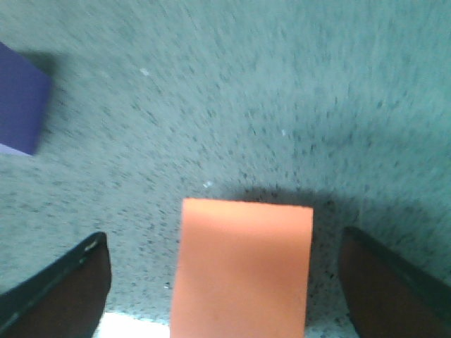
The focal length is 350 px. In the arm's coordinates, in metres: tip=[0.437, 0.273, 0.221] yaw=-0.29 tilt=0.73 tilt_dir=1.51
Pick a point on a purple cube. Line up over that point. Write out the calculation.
Purple cube: pixel (25, 86)
Going straight down, the gripper lands at: (248, 262)
Error right in the picture: about -0.149 m
Error up in the picture: about 0.118 m
Picture right, in the arm's axes = (cos(yaw), sin(yaw)) = (cos(-0.29), sin(-0.29)) = (0.958, -0.286)
Picture up, in the arm's axes = (-sin(yaw), cos(yaw)) = (0.286, 0.958)
Move = error right * picture right + error up * picture up = -0.149 * (0.958, -0.286) + 0.118 * (0.286, 0.958) = (-0.109, 0.156) m
New position = tip + move = (0.437, 0.273) + (-0.109, 0.156) = (0.328, 0.429) m
Distance to move = sqrt((-0.109)^2 + 0.156^2) = 0.190 m
Lined up to begin with (within 0.02 m)? 0.190 >= 0.02, so no
